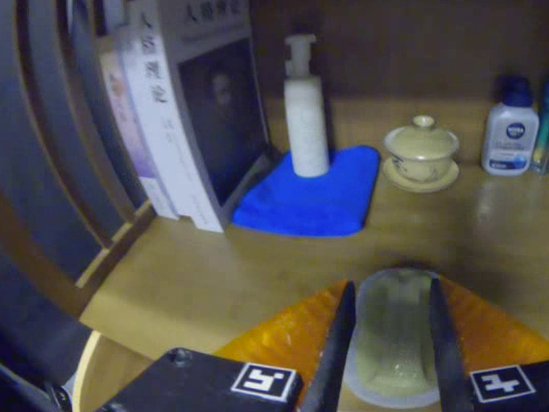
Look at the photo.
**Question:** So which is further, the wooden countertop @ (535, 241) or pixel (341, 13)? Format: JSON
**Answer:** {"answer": "pixel (341, 13)"}

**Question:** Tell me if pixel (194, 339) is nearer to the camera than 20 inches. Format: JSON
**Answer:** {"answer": true}

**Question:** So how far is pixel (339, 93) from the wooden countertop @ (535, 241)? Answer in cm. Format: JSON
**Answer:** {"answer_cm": 29.4}

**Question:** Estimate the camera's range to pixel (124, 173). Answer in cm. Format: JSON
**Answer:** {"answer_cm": 35.7}

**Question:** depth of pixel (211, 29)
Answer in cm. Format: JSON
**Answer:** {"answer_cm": 28.6}

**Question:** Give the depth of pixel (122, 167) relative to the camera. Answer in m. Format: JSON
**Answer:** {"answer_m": 0.353}

